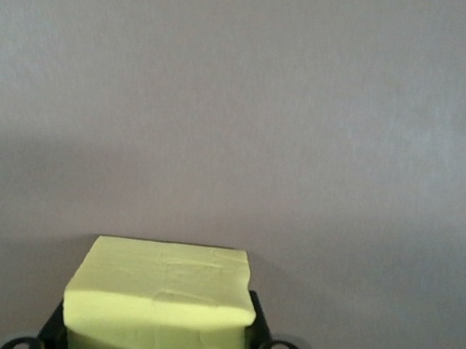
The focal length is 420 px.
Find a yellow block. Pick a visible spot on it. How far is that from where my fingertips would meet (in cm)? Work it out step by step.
Where the fingertips would meet: at (162, 324), depth ≈ 16.4 cm
Yellow block: at (159, 312), depth ≈ 12.7 cm
Ahead = object depth - fingertip depth = 12.7 - 16.4 = -3.7 cm
Right of the fingertips ≈ 0.2 cm
Down from the fingertips ≈ -1.8 cm
Distance = sqrt(ahead^2 + right^2 + down^2) = sqrt((-3.7)^2 + 0.2^2 + (-1.8)^2) = 4.1 cm
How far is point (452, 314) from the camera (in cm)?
19.2
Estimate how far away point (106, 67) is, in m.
0.183
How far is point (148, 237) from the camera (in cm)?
18.8
